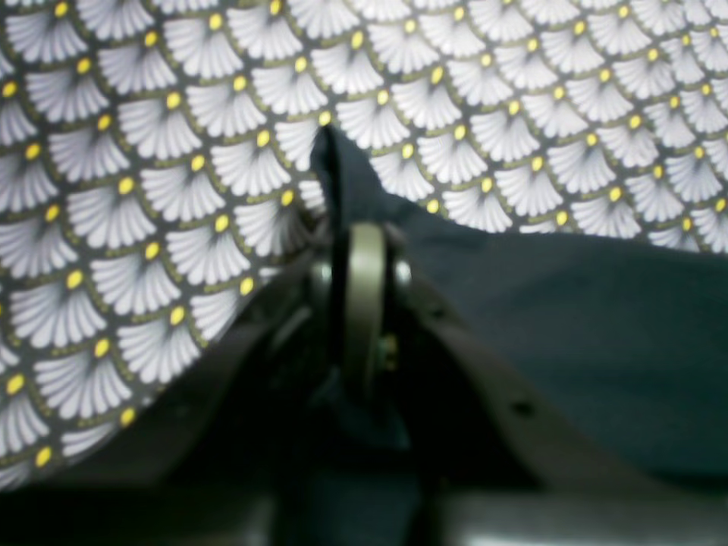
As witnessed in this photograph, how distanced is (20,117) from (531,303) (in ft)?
0.69

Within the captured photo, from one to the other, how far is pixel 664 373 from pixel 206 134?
21.0 centimetres

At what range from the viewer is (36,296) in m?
0.14

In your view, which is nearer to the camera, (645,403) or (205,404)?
(205,404)

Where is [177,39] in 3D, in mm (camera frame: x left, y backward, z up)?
(78, -169, 97)

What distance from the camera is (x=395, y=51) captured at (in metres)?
0.19

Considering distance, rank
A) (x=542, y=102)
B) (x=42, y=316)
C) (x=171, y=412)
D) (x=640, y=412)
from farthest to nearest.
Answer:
(x=542, y=102)
(x=640, y=412)
(x=42, y=316)
(x=171, y=412)

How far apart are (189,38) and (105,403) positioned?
0.15 m

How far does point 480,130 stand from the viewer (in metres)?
0.19

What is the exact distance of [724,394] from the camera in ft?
0.57

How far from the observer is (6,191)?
14.7 cm

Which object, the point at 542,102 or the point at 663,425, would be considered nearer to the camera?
the point at 663,425

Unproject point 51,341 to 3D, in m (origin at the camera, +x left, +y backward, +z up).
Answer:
(0.112, -0.142, -0.025)

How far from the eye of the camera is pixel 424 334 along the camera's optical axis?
0.280 feet

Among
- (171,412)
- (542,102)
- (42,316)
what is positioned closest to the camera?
(171,412)

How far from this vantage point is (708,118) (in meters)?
0.21

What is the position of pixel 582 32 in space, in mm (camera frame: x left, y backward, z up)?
(-108, -208, 119)

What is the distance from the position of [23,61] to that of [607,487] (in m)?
0.22

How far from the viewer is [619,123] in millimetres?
203

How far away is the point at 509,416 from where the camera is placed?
63 mm

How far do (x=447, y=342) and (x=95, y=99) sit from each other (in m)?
0.17

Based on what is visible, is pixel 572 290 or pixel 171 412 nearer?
pixel 171 412

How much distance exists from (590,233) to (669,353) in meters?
0.06
